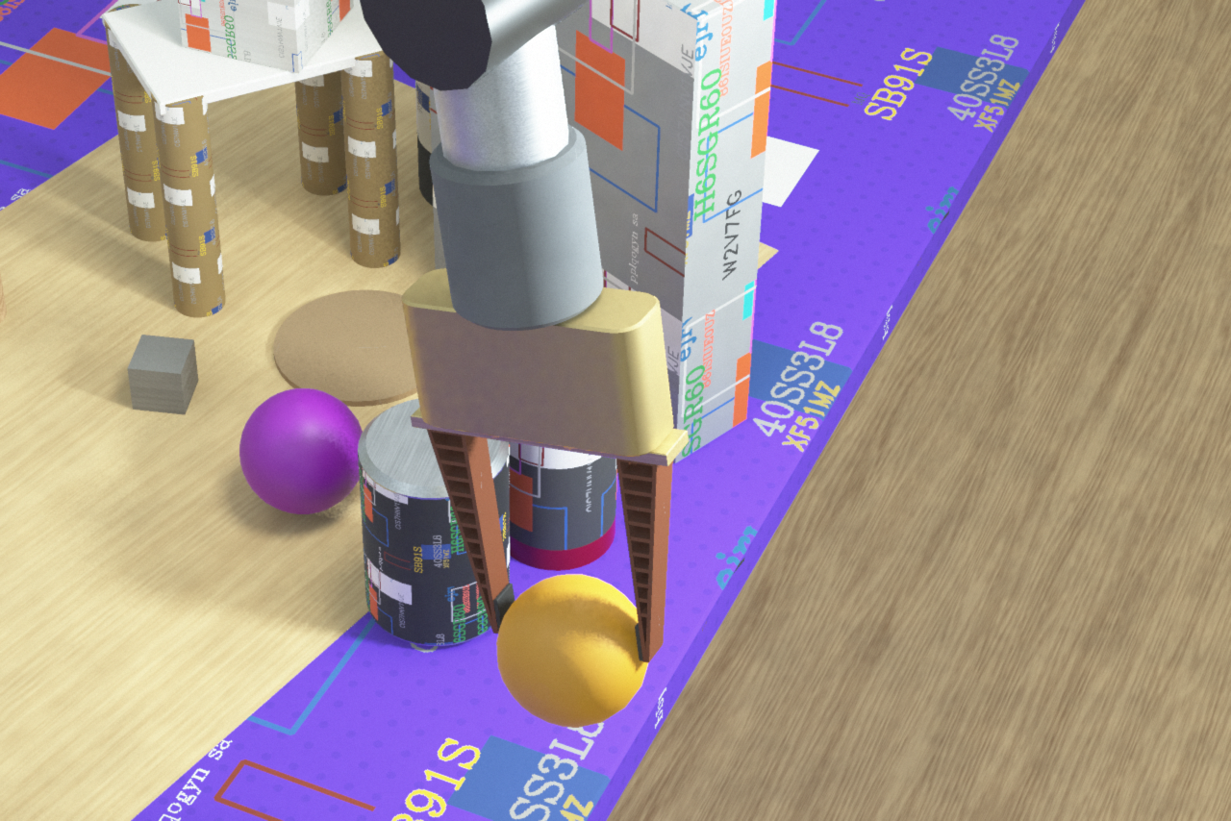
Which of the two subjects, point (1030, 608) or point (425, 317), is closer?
point (425, 317)

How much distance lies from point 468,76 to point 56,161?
29.34 inches

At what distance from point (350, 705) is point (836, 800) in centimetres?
126.1

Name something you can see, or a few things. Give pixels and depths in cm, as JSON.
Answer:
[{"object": "can", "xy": [419, 534], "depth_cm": 129.0}, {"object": "ball", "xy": [301, 451], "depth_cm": 137.2}]

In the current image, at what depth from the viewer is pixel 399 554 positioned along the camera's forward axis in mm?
1302

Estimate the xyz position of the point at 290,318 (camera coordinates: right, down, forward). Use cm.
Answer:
(-18.8, -5.3, 153.6)

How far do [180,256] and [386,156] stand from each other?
0.430ft

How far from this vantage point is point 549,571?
1.389 m

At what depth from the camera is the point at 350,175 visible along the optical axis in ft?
5.058

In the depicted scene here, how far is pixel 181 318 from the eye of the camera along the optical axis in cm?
154.0

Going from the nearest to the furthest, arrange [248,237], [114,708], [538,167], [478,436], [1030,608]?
[538,167] < [478,436] < [114,708] < [248,237] < [1030,608]

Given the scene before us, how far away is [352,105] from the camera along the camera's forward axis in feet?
4.940

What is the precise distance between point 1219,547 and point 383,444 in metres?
1.669

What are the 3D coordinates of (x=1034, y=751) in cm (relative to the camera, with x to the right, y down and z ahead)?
(40.4, 32.9, 256.1)

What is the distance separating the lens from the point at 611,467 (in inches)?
53.72

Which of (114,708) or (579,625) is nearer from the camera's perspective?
(579,625)

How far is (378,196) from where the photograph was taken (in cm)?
154.6

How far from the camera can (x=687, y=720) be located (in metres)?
2.581
